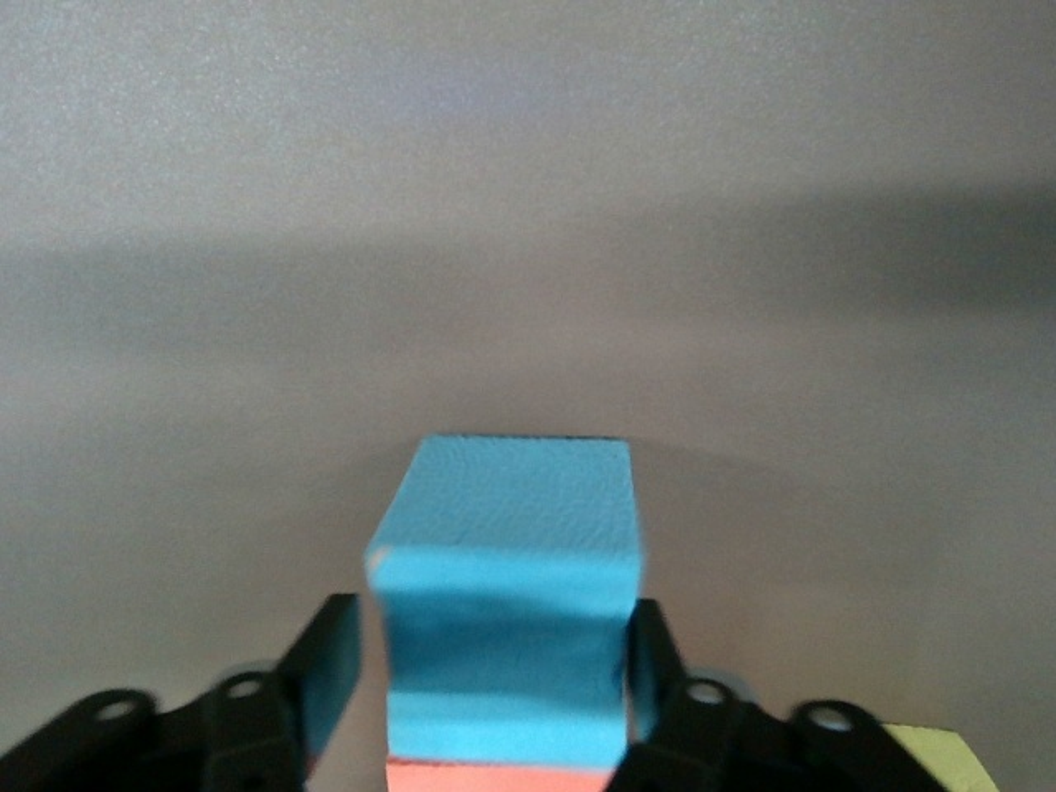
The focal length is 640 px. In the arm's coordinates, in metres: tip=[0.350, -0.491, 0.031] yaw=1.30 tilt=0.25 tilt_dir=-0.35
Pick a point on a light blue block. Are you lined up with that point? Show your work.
Light blue block: at (504, 603)
Where the gripper would land: (493, 644)
Gap right in the picture: about 0.005 m
Gap up in the picture: about 0.027 m
Picture right, in the arm's axes = (cos(yaw), sin(yaw)) = (cos(1.30), sin(1.30)) = (0.267, 0.964)
Picture up, in the arm's axes = (-sin(yaw), cos(yaw)) = (-0.964, 0.267)
Move = gap right * picture right + gap up * picture up = 0.005 * (0.267, 0.964) + 0.027 * (-0.964, 0.267) = (-0.025, 0.012) m
New position = tip + move = (0.350, -0.491) + (-0.025, 0.012) = (0.325, -0.479) m
Distance to move = sqrt((-0.025)^2 + 0.012^2) = 0.028 m
Lined up (within 0.02 m)? 0.028 >= 0.02, so no
